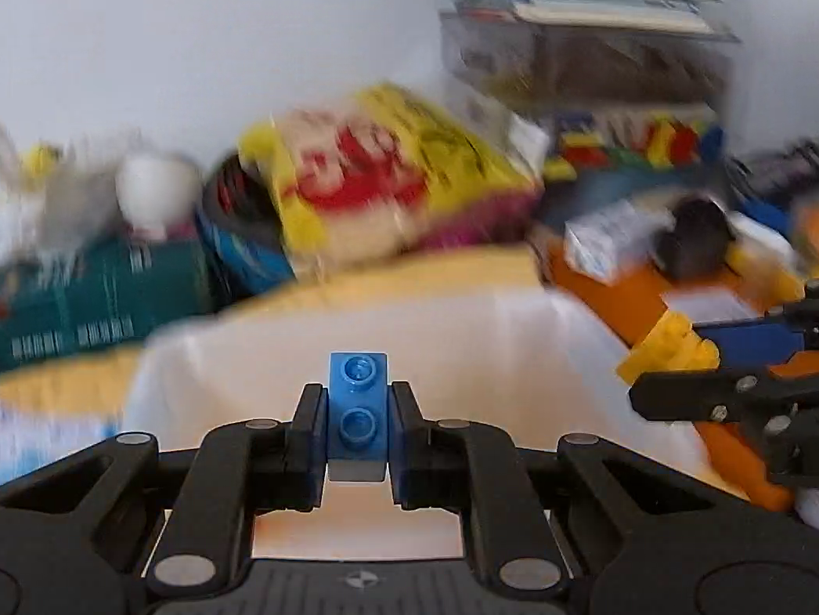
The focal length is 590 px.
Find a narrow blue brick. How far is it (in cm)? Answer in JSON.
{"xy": [356, 406], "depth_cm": 13.0}
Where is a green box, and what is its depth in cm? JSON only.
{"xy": [82, 304], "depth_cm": 52.2}
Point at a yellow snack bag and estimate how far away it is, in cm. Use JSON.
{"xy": [379, 172], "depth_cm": 52.2}
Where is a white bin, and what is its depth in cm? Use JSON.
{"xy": [434, 336], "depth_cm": 36.4}
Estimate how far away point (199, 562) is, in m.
0.061
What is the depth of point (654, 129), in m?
0.574
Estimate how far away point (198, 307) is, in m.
0.557
